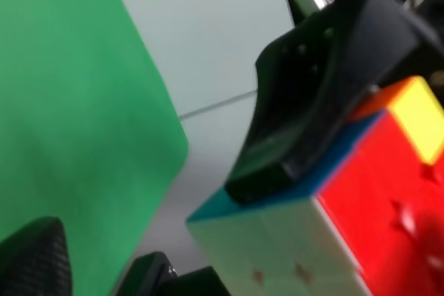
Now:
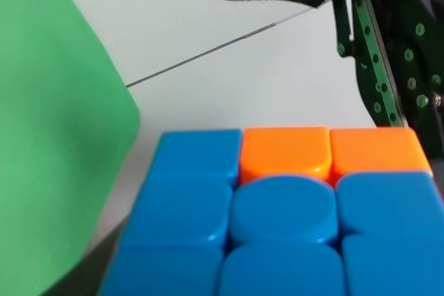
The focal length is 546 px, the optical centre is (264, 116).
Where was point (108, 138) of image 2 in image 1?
[160, 161]
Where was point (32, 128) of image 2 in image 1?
[97, 140]
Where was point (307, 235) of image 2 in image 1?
moved
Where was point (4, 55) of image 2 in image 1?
[81, 73]
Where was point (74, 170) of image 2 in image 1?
[128, 183]
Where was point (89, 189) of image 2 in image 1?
[139, 204]
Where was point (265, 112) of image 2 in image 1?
hidden
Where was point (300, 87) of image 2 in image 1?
hidden
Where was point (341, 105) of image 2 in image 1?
hidden
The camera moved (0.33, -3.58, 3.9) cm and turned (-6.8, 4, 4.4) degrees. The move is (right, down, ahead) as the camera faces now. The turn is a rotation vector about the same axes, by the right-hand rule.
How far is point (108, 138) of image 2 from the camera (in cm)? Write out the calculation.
Match in image 1: (160, 161)
Lens distortion: small
With the camera's turn undone = (160, 161) rotated by (6.8, -4, -4.4) degrees = (122, 106)
Shift in y = 106 − 138 = -32 px
Pixels from centre = 106 − 116 = -10 px
Depth = (focal length × move down − pixels from centre × move ahead) / shift = (546 × (-3.58) − (-10) × 3.9) / (-32) = (-1954.68 − (-39)) / (-32) = -1915.68 / (-32) = 59.9 cm
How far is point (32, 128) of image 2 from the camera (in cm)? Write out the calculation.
Match in image 1: (97, 140)
Lens distortion: small
With the camera's turn undone = (97, 140) rotated by (6.8, -4, -4.4) degrees = (54, 90)
Shift in y = 90 − 128 = -38 px
Pixels from centre = 90 − 116 = -26 px
Depth = (focal length × move down − pixels from centre × move ahead) / shift = (546 × (-3.58) − (-26) × 3.9) / (-38) = (-1954.68 − (-101.4)) / (-38) = -1853.28 / (-38) = 48.8 cm
